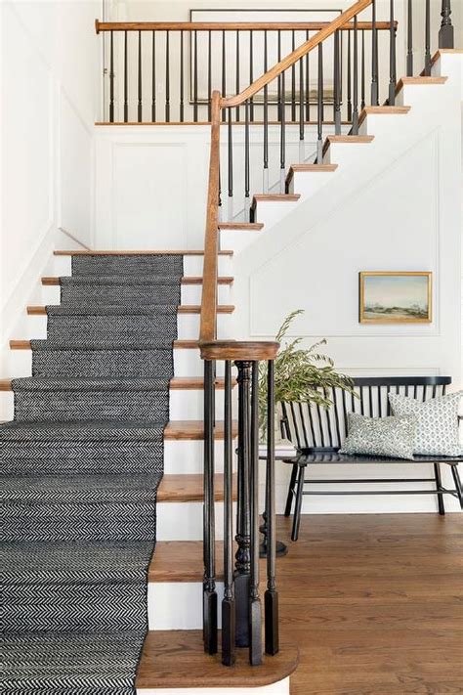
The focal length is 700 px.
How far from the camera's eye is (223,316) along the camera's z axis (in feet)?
12.8

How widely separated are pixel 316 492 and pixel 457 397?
1.07 metres

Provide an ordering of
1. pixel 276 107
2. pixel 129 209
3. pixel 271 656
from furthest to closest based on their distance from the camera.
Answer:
pixel 276 107 > pixel 129 209 > pixel 271 656

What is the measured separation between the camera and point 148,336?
375 cm

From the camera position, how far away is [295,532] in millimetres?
4004

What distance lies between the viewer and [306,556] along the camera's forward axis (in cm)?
369

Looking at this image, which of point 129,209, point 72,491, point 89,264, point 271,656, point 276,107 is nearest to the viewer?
point 271,656

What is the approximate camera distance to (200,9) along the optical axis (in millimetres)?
7113

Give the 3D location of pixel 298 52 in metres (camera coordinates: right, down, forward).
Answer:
(0.43, -1.89, 4.53)

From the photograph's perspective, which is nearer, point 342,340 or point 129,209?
point 342,340

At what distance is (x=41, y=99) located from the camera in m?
4.10

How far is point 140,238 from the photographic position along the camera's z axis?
5.78 m

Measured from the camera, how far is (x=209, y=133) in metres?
5.70

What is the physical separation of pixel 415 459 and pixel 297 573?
3.79 feet

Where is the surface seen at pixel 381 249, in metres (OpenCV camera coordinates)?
(1.03, -0.67, 4.86)

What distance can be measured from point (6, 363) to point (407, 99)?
3.08m

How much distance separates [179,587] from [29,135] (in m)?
2.68

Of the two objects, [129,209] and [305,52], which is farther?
[129,209]

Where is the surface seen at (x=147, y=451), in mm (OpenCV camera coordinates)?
(-340, 416, 2834)

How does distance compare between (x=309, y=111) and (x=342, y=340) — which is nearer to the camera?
(x=342, y=340)

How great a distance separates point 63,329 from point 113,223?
2116 millimetres

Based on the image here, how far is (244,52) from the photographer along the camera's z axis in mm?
7027

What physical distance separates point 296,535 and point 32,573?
2048mm
